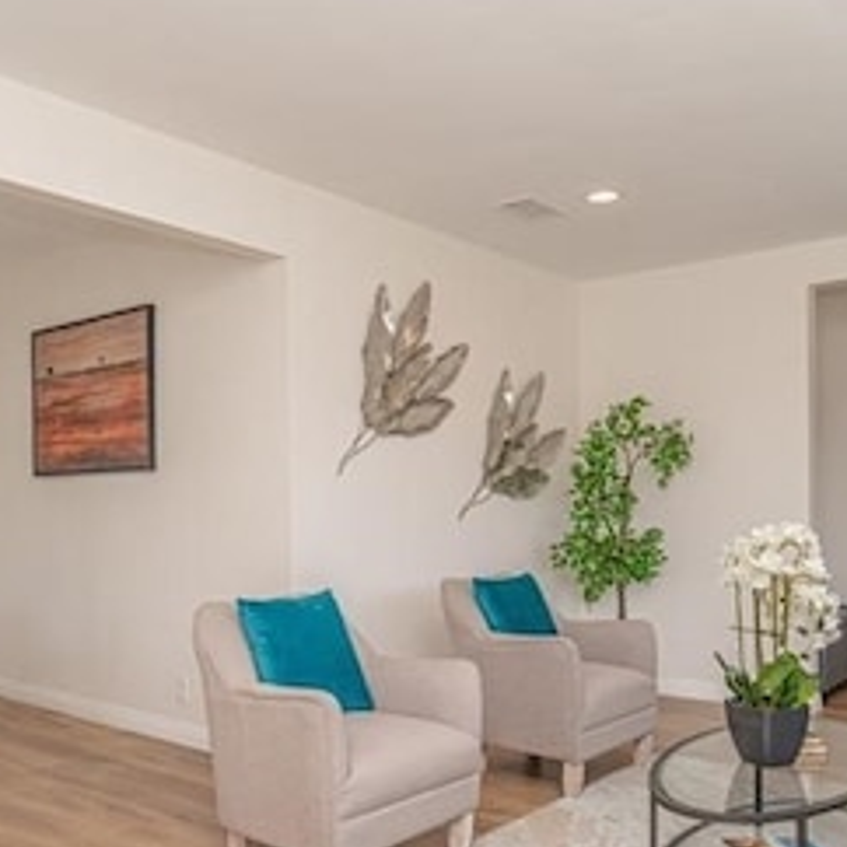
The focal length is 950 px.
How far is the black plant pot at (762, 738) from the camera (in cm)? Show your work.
Edge pixels: (726, 729), (808, 729)
Real span ≈ 22.1 cm
Apparent span = 808 − 726 = 82 px
Distance from the camera = focal length × real span / apparent span = 950 × 22.1 / 82 = 256.0 cm
